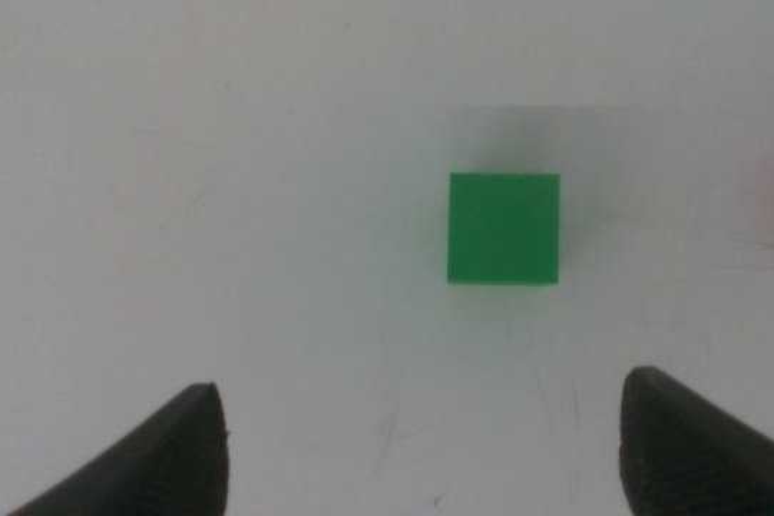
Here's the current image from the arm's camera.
Based on this wrist cam shot, is the green cube left of where the TCP is now? Answer yes or no.

no

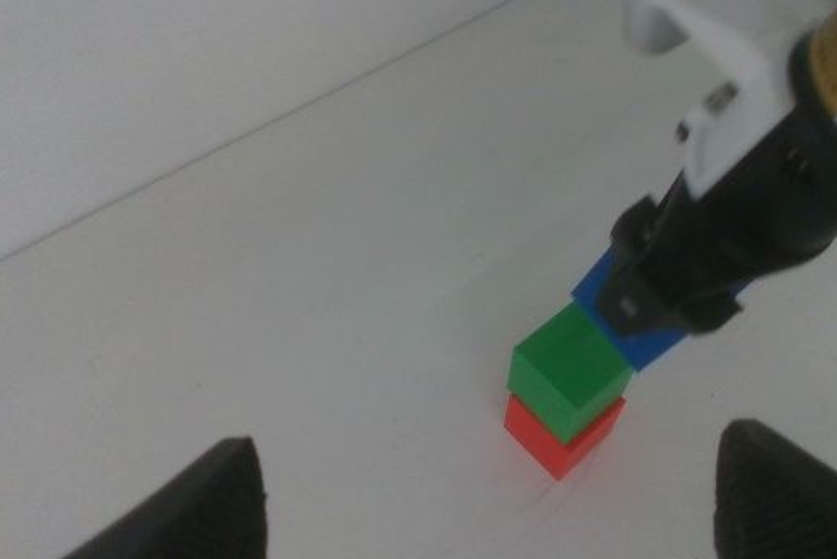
Based on this wrist cam shot, is the blue cube near column 642, row 349 left of where the TCP is now? Answer yes or no.

no

